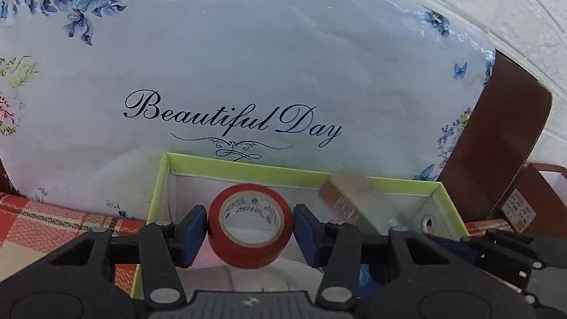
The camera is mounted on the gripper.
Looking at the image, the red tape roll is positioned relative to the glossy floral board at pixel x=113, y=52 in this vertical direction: down.
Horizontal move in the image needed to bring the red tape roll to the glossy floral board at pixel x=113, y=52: left.
